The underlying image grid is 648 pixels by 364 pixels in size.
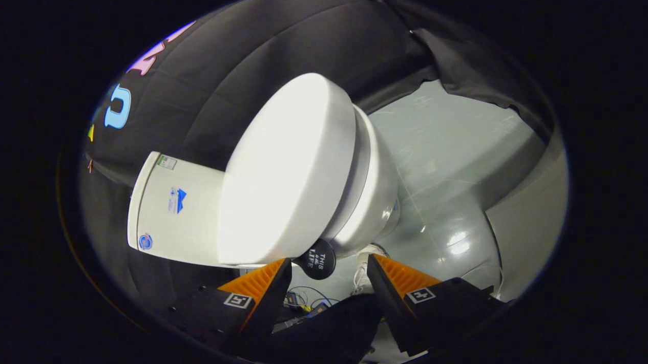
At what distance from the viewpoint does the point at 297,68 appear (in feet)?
1.435

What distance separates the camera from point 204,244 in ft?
1.052

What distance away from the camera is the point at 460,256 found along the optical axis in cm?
26.5

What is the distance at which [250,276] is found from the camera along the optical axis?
0.093 m

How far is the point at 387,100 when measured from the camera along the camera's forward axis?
0.536 m

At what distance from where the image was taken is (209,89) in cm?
40.7

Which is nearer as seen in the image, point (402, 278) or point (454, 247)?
point (402, 278)

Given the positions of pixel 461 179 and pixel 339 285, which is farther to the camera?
pixel 339 285

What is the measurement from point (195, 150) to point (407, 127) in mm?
898

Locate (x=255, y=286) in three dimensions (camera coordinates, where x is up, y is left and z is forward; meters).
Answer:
(-0.077, 0.044, 0.081)

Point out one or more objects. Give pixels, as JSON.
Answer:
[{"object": "toilet", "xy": [374, 191]}]

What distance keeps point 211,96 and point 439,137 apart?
30.64 inches

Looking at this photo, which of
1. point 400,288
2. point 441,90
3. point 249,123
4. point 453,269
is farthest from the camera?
point 249,123

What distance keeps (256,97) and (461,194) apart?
0.731 metres

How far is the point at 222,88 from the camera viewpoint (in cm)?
42.4

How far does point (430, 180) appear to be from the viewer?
0.382 metres

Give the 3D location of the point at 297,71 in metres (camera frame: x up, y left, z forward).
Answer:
(0.434, 0.091, 0.448)

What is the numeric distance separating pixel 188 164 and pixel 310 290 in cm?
67.2
